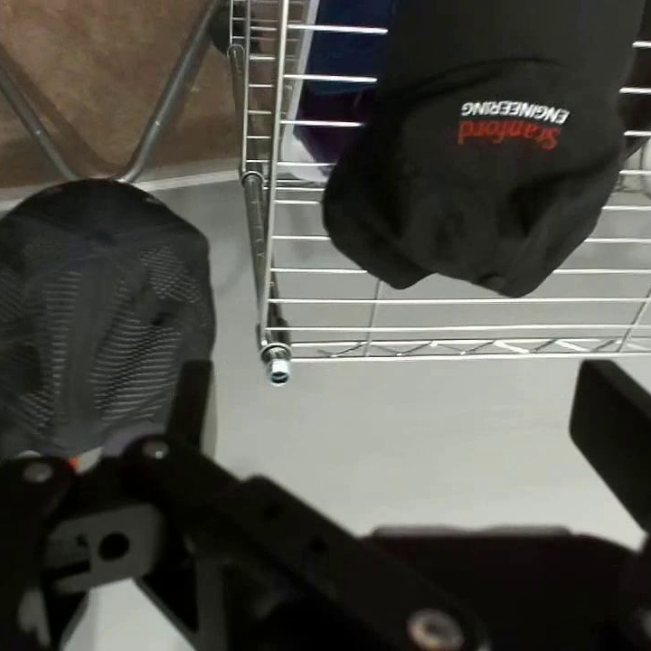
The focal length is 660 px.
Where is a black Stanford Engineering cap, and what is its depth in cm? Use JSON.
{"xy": [488, 181], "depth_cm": 42.1}
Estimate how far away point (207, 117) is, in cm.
143.4
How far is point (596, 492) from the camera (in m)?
0.807
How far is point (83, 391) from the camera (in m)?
0.373
